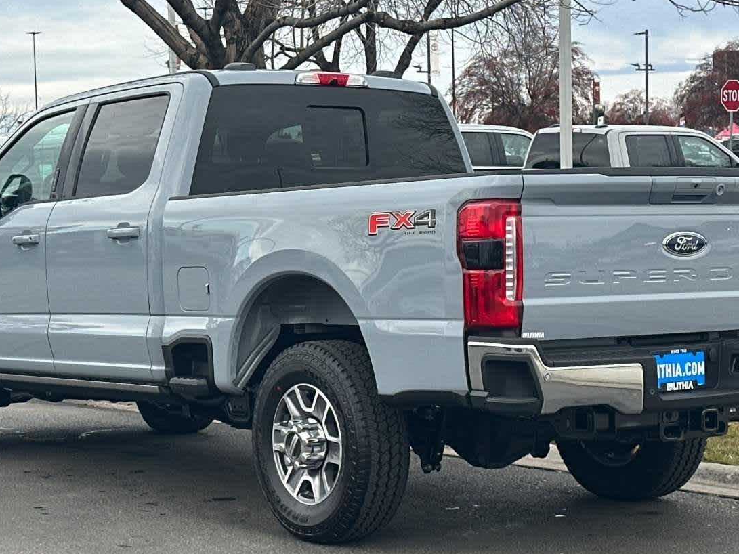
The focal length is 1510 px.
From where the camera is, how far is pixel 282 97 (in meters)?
7.74

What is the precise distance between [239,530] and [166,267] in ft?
4.32

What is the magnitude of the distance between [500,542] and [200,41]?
30.9 feet

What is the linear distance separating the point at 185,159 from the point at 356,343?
1.47 metres

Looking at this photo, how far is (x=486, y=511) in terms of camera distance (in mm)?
7274

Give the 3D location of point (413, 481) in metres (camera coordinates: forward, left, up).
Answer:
(8.16, -0.24, -1.11)

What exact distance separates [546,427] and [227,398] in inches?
68.1

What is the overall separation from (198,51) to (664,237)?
8.46 meters

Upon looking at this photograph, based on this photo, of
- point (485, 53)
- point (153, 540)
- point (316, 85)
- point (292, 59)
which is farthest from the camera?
point (485, 53)

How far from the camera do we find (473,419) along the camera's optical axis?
20.9ft

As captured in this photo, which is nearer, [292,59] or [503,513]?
[503,513]

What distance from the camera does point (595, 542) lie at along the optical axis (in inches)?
259

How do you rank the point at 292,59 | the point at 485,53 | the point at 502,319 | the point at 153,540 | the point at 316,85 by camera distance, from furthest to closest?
the point at 485,53
the point at 292,59
the point at 316,85
the point at 153,540
the point at 502,319

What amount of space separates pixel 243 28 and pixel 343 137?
20.0 ft

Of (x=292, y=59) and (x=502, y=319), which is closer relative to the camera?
(x=502, y=319)

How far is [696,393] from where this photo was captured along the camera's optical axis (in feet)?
19.7

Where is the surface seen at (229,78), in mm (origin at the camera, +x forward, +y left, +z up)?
(7601, 705, 999)

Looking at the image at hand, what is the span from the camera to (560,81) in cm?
1755

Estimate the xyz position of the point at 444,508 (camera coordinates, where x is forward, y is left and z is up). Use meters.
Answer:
(7.36, -0.36, -1.13)

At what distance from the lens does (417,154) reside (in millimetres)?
8182

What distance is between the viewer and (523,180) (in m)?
5.63

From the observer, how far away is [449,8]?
15582 mm

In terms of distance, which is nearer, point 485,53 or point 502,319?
point 502,319
